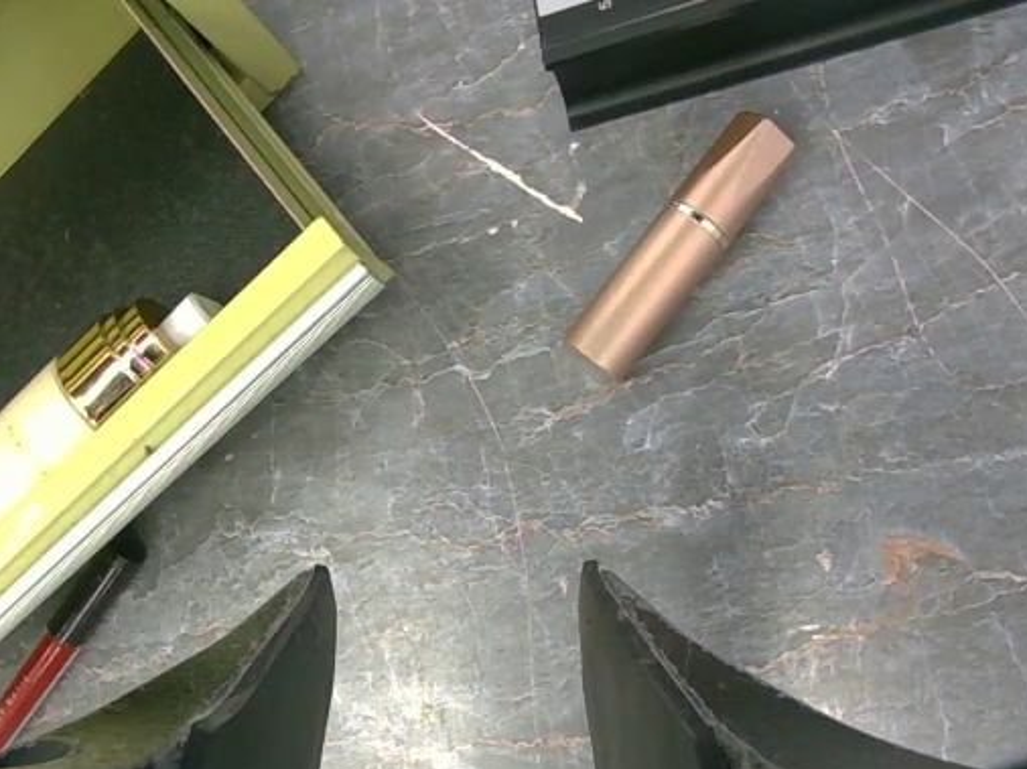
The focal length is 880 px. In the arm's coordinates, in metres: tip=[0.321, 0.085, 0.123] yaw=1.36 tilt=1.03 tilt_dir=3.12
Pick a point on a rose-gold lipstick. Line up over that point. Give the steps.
Rose-gold lipstick: at (723, 191)
Spot straight below the gripper: (577, 589)
Error right in the picture ≈ 0.046 m
Error up in the picture ≈ 0.107 m
Picture right, in the arm's axes = (cos(yaw), sin(yaw)) = (cos(1.36), sin(1.36)) = (0.209, 0.978)
Picture up, in the arm's axes = (-sin(yaw), cos(yaw)) = (-0.978, 0.209)
Move = error right * picture right + error up * picture up = 0.046 * (0.209, 0.978) + 0.107 * (-0.978, 0.209) = (-0.095, 0.067) m
Target = tip + move = (0.321, 0.085) + (-0.095, 0.067) = (0.226, 0.152) m
Distance to move = sqrt((-0.095)^2 + 0.067^2) = 0.116 m
Lined up already (within 0.02 m)? 0.116 >= 0.02, so no
